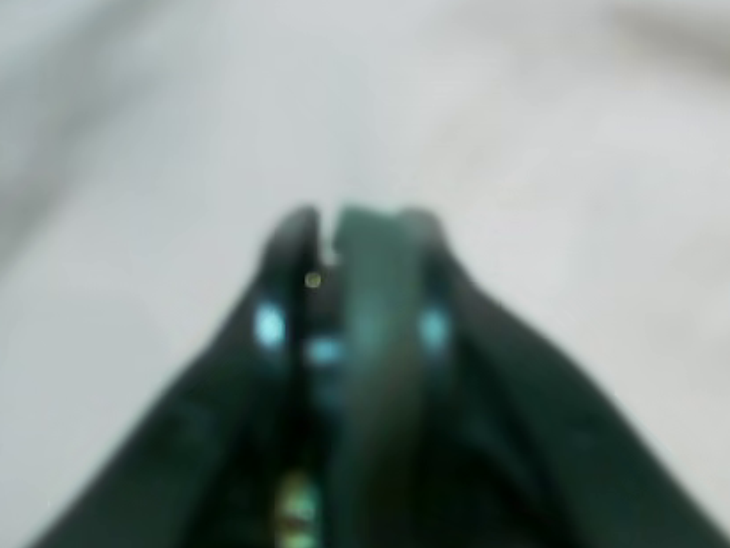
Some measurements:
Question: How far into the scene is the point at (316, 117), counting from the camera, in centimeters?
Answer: Estimated at 18.7 centimeters.

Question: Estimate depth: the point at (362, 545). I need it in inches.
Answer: Close to 3.7 inches.

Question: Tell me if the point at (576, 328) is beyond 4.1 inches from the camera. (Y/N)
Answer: Y

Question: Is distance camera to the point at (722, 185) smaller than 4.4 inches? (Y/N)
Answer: N

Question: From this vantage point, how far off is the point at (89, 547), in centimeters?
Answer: Maybe 7.1 centimeters.

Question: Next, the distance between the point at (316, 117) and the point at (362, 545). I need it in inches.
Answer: It comes to 4.2 inches.

